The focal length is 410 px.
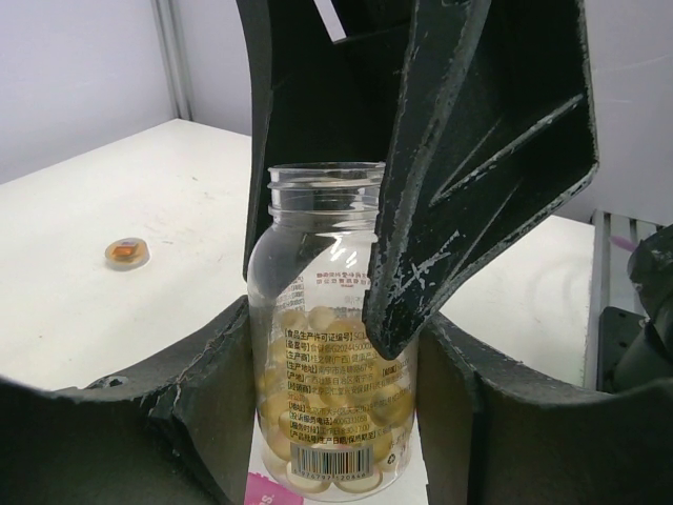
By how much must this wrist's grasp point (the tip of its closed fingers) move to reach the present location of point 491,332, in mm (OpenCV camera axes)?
(135, 48, 209)

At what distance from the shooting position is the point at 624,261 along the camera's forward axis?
1.481ft

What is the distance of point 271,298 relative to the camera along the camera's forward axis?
0.105 meters

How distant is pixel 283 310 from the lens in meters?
0.104

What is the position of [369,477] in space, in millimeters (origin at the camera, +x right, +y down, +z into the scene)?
(9, 61, 114)

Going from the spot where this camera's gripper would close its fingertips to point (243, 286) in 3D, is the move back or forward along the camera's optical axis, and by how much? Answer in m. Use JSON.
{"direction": "forward", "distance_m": 0.247}

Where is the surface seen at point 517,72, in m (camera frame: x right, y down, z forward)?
(0.046, -0.047, 0.103)

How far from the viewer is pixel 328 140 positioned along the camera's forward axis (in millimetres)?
147

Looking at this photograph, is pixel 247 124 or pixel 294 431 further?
pixel 247 124

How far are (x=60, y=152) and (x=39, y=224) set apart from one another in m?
0.217

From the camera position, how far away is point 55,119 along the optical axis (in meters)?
0.608

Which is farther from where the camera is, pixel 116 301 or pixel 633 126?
pixel 633 126

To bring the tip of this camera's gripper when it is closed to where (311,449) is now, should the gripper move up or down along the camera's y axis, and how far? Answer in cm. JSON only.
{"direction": "down", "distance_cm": 3.4}

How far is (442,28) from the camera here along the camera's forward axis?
0.081m

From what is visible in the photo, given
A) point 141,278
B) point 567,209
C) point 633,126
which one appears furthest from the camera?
point 567,209

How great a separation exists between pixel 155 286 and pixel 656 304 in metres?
0.392

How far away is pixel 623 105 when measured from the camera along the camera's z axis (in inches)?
18.61

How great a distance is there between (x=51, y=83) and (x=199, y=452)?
0.701 metres

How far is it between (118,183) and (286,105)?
50.8 centimetres

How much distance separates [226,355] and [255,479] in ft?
0.566

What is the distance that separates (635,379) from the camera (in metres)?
0.281

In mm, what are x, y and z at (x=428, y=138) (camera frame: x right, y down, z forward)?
(19, -24, 84)

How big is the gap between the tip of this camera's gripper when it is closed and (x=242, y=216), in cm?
37.1

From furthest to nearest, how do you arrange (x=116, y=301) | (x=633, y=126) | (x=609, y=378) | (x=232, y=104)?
(x=232, y=104)
(x=633, y=126)
(x=116, y=301)
(x=609, y=378)

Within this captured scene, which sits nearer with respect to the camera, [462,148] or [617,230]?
[462,148]

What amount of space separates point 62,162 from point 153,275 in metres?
0.339

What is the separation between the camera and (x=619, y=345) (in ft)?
1.139
